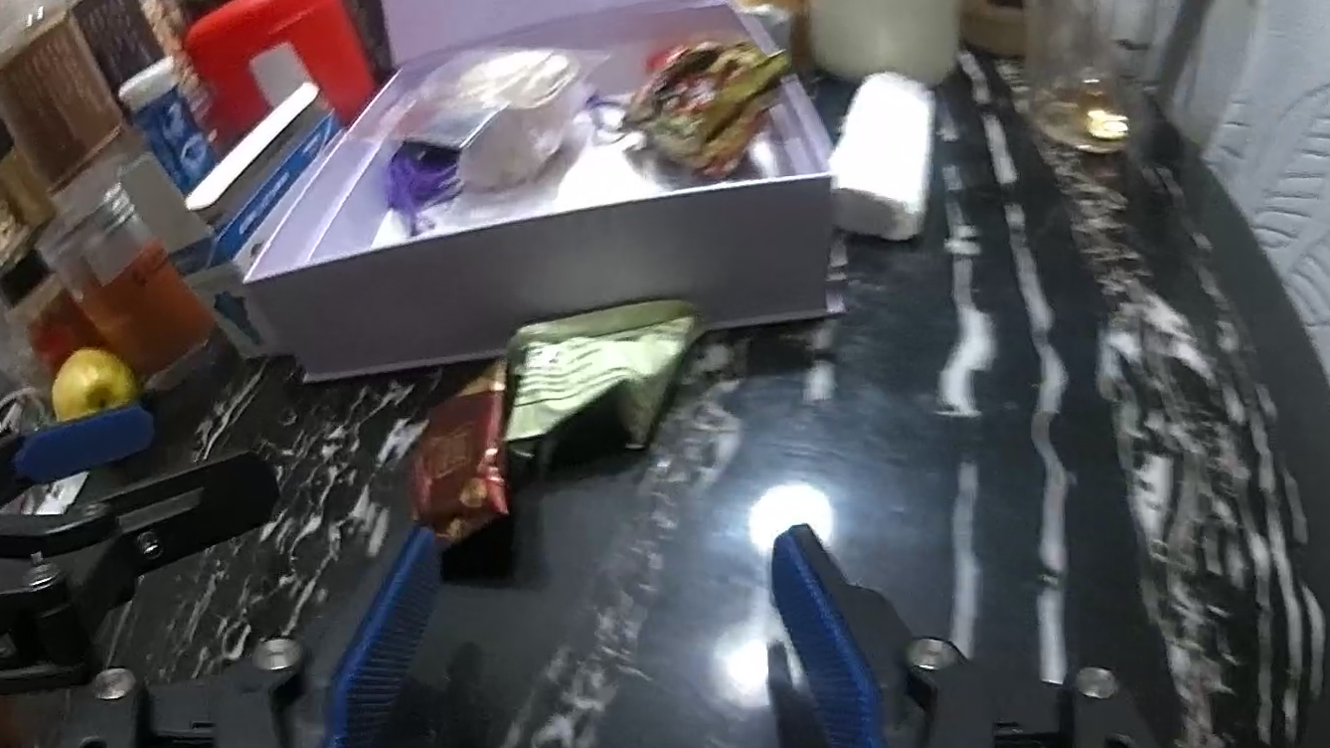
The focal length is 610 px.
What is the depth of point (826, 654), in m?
0.082
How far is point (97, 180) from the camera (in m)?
0.209
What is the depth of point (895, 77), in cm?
28.5
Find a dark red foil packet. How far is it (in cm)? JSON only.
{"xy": [459, 466], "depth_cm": 17.8}
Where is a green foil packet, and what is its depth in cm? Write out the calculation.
Pixel: (619, 357)
Endpoints: (514, 375), (675, 374)
Size in the image = sqrt((675 - 514)^2 + (375 - 374)^2) = 161 px
Physical size ≈ 5.0 cm
Distance from the camera = focal length * physical size / size in the image = 610 * 5.0 / 161 = 18.9 cm
